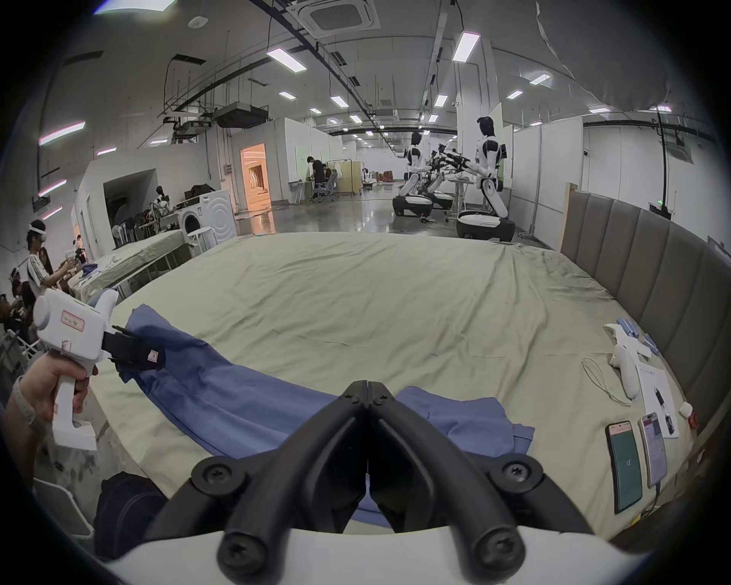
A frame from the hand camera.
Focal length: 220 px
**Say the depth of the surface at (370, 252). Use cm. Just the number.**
80.6

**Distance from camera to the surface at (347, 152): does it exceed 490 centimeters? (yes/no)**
yes

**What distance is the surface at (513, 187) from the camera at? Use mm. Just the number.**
3076

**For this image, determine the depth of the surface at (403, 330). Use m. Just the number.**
0.411

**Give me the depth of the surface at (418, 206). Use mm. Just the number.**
3567

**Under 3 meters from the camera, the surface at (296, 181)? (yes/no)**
no

